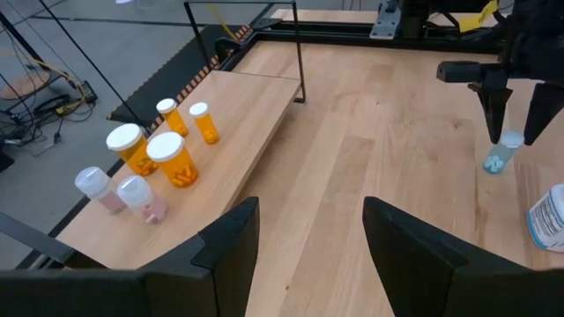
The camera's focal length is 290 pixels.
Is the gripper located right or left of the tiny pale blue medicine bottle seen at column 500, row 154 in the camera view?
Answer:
left
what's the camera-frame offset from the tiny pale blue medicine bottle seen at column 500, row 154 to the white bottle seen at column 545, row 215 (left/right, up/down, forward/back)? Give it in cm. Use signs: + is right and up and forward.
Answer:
[0.4, -6.6, -5.8]
